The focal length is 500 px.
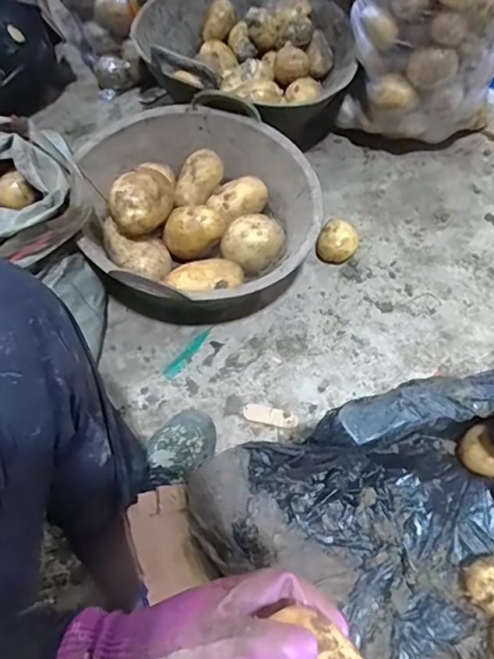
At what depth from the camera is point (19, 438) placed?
32.4cm

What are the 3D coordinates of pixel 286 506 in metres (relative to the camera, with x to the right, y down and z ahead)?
(0.052, 0.232, 0.657)

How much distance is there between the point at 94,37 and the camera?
989mm

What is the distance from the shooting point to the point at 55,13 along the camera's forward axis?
1.173 metres

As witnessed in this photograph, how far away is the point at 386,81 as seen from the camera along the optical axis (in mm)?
841

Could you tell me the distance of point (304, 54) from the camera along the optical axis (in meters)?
0.905

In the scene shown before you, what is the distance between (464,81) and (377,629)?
827mm

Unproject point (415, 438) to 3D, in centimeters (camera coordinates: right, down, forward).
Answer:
(24.0, 15.6, 71.5)

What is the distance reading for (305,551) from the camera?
627 mm

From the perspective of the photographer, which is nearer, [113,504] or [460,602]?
[113,504]

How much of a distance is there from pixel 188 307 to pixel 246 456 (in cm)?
27.1

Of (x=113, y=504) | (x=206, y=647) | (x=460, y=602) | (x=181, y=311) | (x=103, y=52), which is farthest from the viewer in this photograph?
(x=103, y=52)

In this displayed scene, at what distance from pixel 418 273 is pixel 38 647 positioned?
77.0 centimetres

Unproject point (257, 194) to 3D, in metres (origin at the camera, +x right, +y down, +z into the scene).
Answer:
(0.017, -0.222, 0.827)

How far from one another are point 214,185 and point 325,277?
0.242 meters

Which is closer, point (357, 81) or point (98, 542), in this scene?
point (98, 542)

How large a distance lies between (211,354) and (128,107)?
625 mm

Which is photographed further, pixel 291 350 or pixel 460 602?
pixel 291 350

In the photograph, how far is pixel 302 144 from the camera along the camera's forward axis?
3.569ft

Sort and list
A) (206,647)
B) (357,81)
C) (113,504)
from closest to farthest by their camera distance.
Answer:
(206,647)
(113,504)
(357,81)

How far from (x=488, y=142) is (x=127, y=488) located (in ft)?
3.168

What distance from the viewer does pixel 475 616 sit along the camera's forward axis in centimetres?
61.1

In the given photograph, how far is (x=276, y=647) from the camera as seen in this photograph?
0.245 meters
